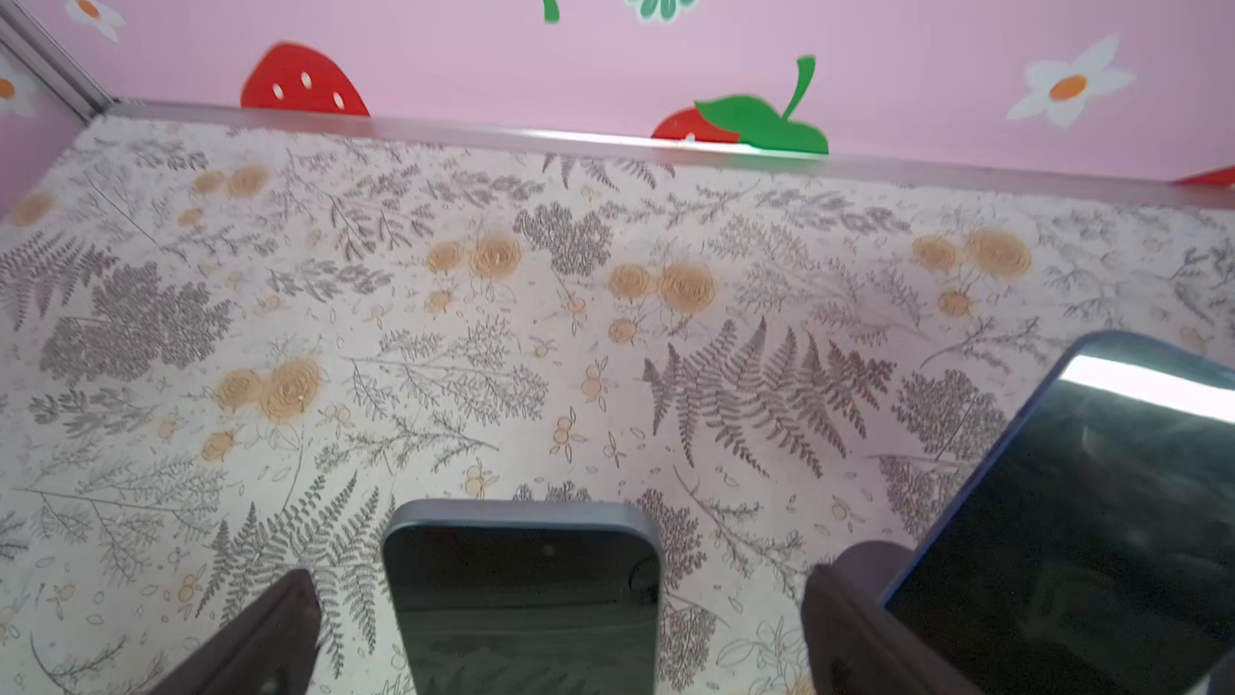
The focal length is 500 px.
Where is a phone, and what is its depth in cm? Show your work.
Position in the image: (527, 586)
Opposite edges: (400, 634), (658, 634)
Size in the image = 658 − 400 = 258 px
Actual size ≈ 7.0 cm
Distance = focal length × actual size / size in the image = 500 × 7.0 / 258 = 13.6 cm
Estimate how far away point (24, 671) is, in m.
0.284
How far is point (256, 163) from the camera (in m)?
0.475
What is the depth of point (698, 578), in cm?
27.1
